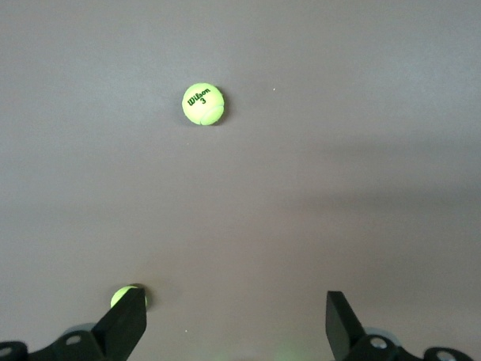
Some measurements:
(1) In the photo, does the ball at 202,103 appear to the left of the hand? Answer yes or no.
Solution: yes
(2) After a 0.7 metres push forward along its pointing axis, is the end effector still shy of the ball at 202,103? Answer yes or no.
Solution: no
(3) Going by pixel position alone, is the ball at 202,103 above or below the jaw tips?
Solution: above
